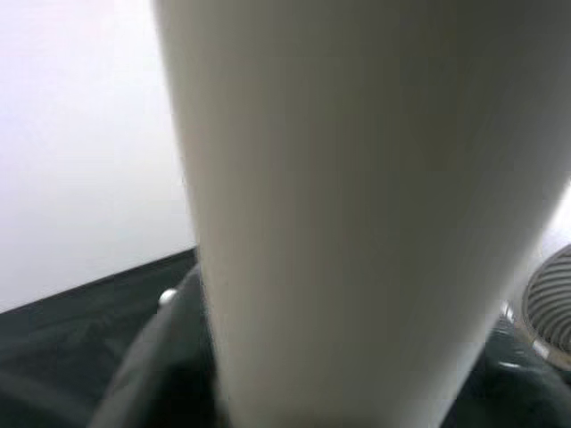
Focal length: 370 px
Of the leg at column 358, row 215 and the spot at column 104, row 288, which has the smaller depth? the leg at column 358, row 215
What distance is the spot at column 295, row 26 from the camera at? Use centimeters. 4.0 centimeters
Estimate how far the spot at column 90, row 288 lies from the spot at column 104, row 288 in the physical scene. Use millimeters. 18 millimeters
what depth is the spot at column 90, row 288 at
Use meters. 0.497 meters
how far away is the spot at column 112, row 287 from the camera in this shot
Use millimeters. 507 millimeters
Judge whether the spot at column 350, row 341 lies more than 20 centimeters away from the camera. no
